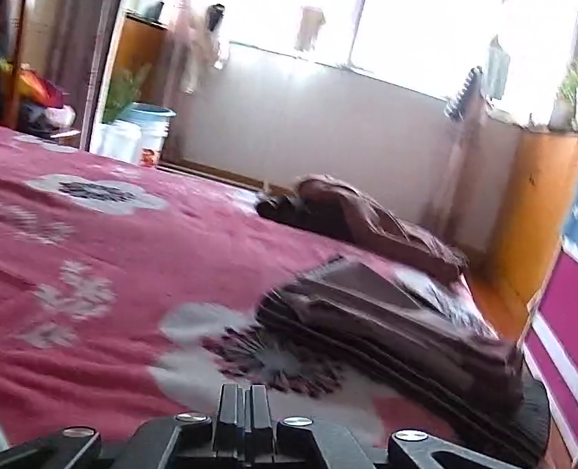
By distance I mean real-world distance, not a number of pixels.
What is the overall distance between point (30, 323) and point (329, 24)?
334.3cm

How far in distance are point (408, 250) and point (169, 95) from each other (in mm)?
2854

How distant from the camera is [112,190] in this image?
81.1 cm

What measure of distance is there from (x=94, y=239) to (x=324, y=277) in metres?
0.269

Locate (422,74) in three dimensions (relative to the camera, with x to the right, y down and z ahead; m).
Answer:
(0.895, -1.071, 3.290)

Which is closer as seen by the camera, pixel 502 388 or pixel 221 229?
pixel 502 388

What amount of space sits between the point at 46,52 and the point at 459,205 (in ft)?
8.713

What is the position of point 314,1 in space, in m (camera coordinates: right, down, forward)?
(0.197, -1.581, 3.287)

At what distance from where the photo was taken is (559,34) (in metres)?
3.045

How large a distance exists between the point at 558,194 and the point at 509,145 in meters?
0.873

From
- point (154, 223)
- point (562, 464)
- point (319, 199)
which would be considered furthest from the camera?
point (562, 464)

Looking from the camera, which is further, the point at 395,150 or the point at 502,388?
the point at 395,150

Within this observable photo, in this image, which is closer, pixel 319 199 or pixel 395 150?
pixel 319 199

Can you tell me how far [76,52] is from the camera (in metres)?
2.124

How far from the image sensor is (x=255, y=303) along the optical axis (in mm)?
508

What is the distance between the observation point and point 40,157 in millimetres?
935

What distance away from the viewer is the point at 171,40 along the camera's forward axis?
3.273 m

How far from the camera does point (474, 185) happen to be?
3340mm

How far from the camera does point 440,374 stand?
1.351ft

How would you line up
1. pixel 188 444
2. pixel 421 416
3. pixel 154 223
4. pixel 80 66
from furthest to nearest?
pixel 80 66
pixel 154 223
pixel 421 416
pixel 188 444

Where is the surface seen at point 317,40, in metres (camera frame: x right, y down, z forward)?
(0.202, -1.305, 3.328)

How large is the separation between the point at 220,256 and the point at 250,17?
10.231 ft

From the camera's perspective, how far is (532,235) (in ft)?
8.997
